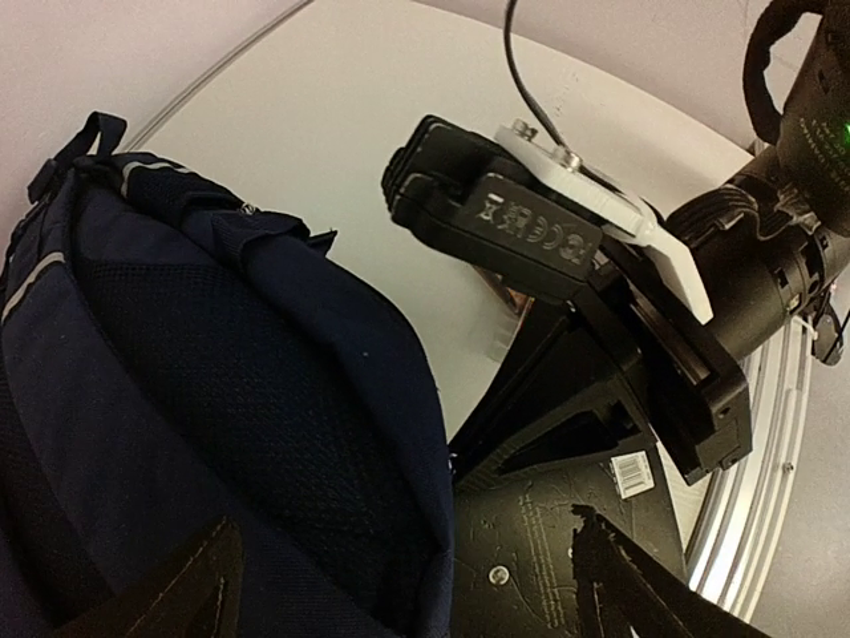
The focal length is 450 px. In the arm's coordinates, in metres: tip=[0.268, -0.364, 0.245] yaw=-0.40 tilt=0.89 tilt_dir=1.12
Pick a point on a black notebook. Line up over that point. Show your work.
Black notebook: at (558, 545)
Spot straight below the gripper: (397, 522)
Gap right in the image ≈ 0.120 m
Gap up in the image ≈ -0.023 m
Image right, in the arm's axes = (cos(yaw), sin(yaw)) = (cos(-0.40), sin(-0.40)) = (0.921, -0.389)
Image up, in the arm's axes = (-sin(yaw), cos(yaw)) = (0.389, 0.921)
Move = gap right · image right + gap up · image up = 0.120 · (0.921, -0.389) + (-0.023) · (0.389, 0.921) = (0.102, -0.068) m
New position = tip + move = (0.268, -0.364) + (0.102, -0.068) = (0.370, -0.432) m
Distance to move = √(0.102² + (-0.068)²) = 0.123 m
Already lined up (within 0.02 m)? 0.123 ≥ 0.02, so no
